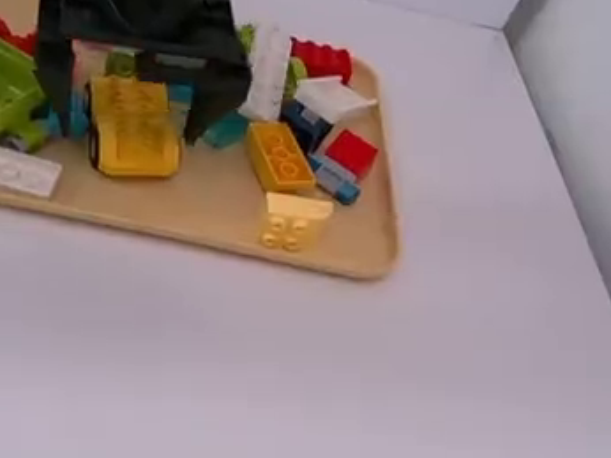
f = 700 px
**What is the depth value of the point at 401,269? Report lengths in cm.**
About 51.7 centimetres

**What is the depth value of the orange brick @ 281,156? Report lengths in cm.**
About 52.5 centimetres

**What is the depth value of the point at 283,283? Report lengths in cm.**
About 47.0 centimetres

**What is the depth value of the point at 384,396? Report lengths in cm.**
About 43.4 centimetres

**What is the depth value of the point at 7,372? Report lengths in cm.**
About 36.0 centimetres

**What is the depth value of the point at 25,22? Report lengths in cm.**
About 57.4 centimetres

